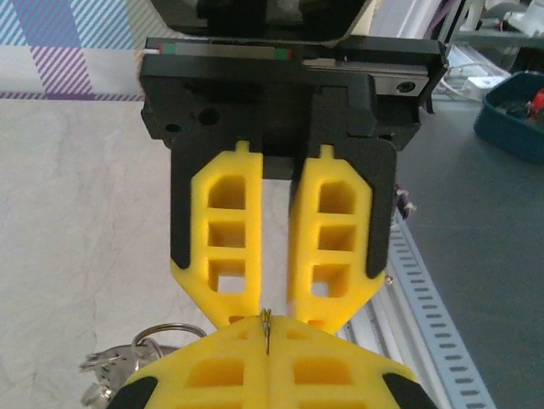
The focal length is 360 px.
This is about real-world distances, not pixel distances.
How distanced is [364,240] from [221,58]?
6.8 cm

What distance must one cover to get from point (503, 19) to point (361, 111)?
4.488 ft

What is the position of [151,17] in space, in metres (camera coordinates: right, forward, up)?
(-0.204, 0.598, 0.317)

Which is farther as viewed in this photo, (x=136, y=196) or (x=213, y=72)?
(x=136, y=196)

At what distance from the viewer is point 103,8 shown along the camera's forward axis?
58.0 cm

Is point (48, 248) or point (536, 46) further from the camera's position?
point (536, 46)

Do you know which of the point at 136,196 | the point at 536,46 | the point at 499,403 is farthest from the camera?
the point at 536,46

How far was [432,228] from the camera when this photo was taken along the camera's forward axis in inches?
18.97

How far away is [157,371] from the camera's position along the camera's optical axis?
65 mm

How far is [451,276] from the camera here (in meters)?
0.429

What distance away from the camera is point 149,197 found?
0.475 m

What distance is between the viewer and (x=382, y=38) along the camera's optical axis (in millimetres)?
113

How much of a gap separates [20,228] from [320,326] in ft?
1.465

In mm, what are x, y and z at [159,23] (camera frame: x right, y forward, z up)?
(-193, 606, 311)

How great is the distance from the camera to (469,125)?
680 mm

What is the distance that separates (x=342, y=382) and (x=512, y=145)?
26.46 inches

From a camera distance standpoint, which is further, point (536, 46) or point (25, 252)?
point (536, 46)

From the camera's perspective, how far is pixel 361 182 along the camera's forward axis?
0.102 metres

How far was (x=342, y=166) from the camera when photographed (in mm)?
102

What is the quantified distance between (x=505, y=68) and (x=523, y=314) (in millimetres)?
999

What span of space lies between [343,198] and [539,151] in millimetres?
633

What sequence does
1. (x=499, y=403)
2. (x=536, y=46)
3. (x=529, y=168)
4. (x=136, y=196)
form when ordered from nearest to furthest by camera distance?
(x=499, y=403) → (x=136, y=196) → (x=529, y=168) → (x=536, y=46)

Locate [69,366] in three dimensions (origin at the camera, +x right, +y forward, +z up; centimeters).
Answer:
(-18.2, 31.8, -14.5)
